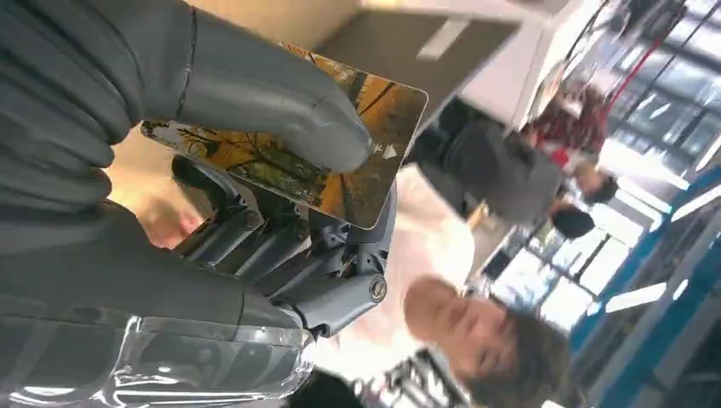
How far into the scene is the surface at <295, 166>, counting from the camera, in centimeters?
12
